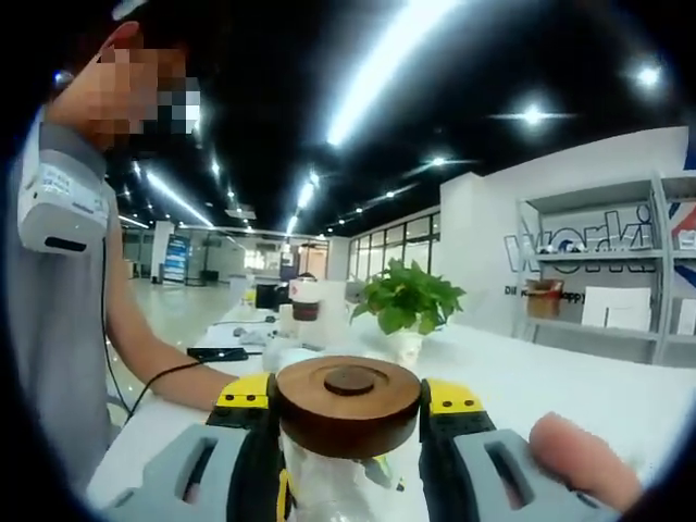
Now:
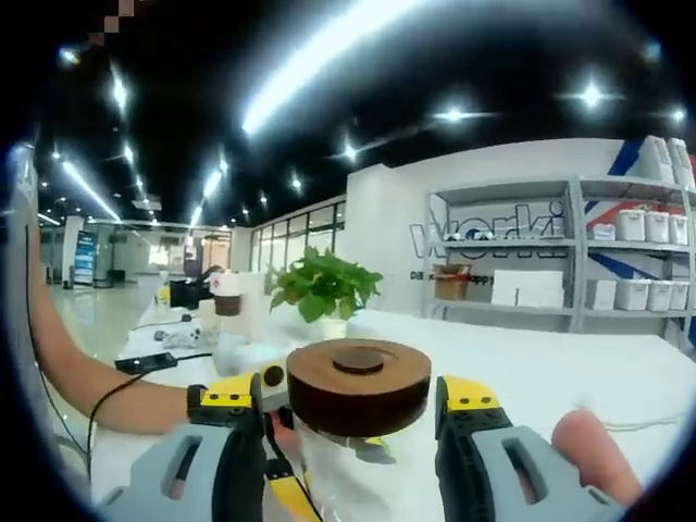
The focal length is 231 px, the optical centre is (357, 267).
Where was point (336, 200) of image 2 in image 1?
[431, 211]
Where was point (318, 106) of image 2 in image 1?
[400, 116]
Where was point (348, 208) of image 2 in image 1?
[442, 218]
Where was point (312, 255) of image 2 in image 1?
[397, 266]
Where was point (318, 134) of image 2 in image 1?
[402, 144]
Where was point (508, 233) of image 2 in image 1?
[600, 244]
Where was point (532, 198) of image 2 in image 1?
[620, 203]
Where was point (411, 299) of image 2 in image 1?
[504, 316]
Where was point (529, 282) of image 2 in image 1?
[617, 300]
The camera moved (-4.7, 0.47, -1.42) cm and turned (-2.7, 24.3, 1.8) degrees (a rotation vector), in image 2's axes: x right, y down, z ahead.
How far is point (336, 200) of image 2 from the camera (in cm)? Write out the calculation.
In image 1: (431, 211)
Lens distortion: small
Without the rotation = (431, 211) rotated by (2.7, -24.3, -1.8) degrees = (329, 201)
Disparity in x = 329 − 336 = -7 px, too small to triangulate
Depth ≈ 480.2 cm
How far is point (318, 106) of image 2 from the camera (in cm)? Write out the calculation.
In image 1: (400, 116)
Lens distortion: too large to triangulate
Depth ≈ 215.2 cm
